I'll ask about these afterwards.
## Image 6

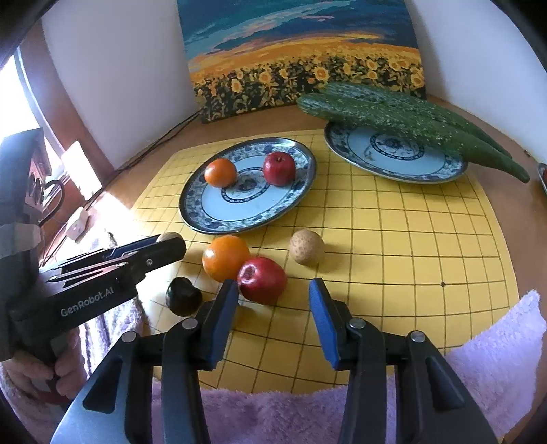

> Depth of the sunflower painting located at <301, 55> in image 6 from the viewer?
29.8 cm.
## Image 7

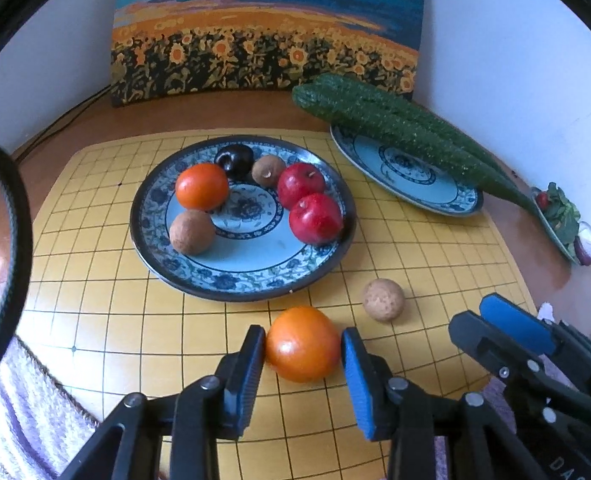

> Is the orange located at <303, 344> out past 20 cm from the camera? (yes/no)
No.
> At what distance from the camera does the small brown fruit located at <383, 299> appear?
12.8 cm.
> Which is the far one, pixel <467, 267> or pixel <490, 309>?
Pixel <467, 267>.
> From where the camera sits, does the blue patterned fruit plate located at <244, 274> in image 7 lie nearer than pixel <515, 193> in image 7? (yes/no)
Yes.
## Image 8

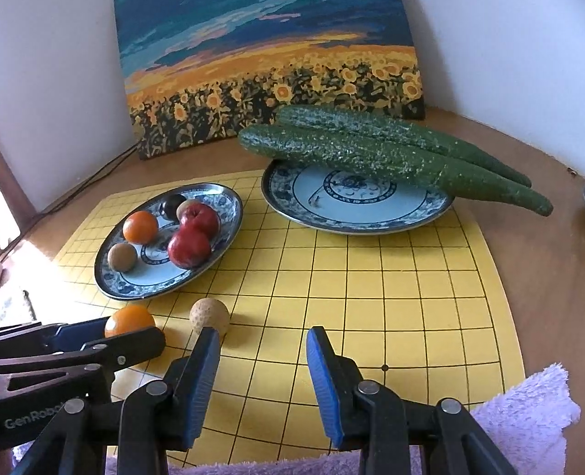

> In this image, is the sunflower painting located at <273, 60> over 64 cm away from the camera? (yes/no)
No.
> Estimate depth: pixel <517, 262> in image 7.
20.4 cm.
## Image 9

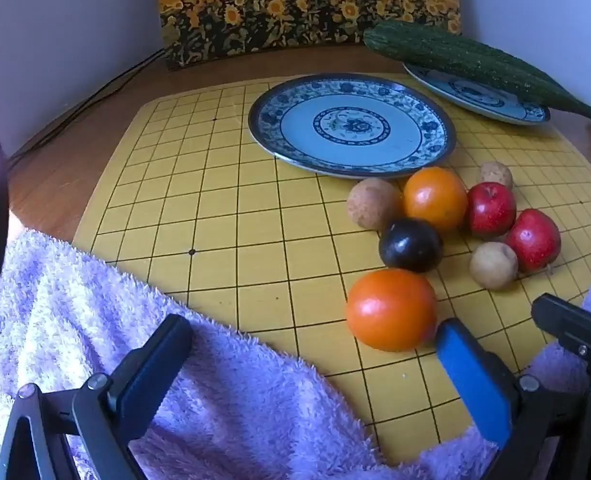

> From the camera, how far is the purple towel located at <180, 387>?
9.6 cm.
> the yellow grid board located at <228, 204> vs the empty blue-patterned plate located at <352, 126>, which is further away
The empty blue-patterned plate.
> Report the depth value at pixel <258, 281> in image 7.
13.7 cm.
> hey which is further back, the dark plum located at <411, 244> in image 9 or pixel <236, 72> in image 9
Pixel <236, 72> in image 9.
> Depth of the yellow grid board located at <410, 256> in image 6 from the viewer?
12.9 cm.
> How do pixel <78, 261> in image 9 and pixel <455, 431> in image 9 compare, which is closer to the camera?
Pixel <455, 431> in image 9.
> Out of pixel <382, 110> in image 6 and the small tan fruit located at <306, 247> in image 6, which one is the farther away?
Pixel <382, 110> in image 6.
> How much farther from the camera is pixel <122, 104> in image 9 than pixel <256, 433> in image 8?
17.9 cm.
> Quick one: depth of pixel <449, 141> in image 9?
17.0 cm.
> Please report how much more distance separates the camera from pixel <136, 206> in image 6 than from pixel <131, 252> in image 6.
15.2 cm.
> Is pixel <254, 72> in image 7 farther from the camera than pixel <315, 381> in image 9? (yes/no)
Yes.
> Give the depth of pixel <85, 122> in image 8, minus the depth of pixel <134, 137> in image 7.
20.9 cm.
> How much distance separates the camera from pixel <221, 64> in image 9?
33.5 cm.
